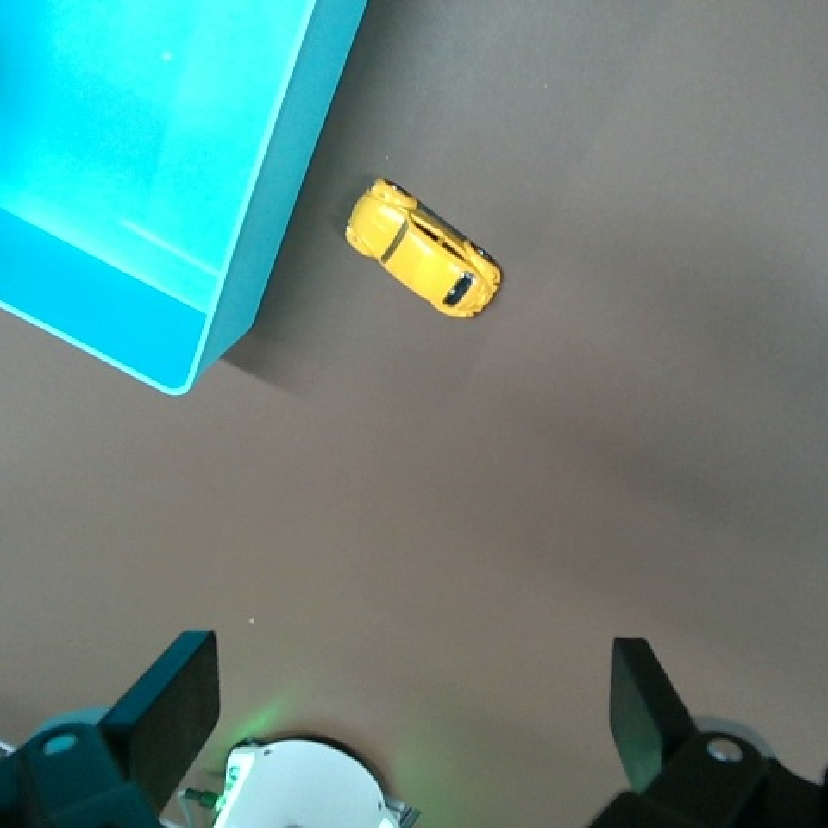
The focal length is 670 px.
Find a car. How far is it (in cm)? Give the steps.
Position in the image: (425, 273)
Opposite edges: (357, 203), (490, 302)
Apparent span = sqrt((490 - 357)^2 + (302 - 203)^2) = 166 px
Real span: about 10.4 cm
Distance = focal length * real span / apparent span = 670 * 10.4 / 166 = 42.0 cm
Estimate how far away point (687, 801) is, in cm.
9.4
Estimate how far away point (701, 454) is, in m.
0.47
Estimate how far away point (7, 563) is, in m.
0.63
